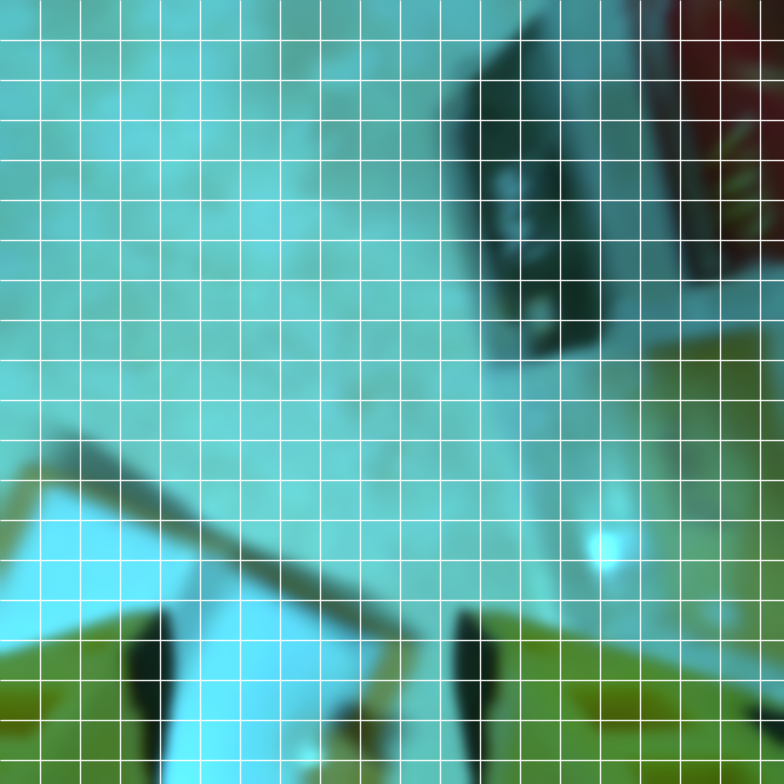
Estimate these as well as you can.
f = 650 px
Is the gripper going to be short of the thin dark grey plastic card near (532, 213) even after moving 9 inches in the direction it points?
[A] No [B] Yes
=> [A] No
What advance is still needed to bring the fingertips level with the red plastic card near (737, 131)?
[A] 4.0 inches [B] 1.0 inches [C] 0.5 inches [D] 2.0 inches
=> [A] 4.0 inches
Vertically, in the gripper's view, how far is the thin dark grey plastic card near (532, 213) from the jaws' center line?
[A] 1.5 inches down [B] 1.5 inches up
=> [B] 1.5 inches up
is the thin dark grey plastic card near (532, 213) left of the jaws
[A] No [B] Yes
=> [A] No
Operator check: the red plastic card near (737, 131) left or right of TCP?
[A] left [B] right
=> [B] right
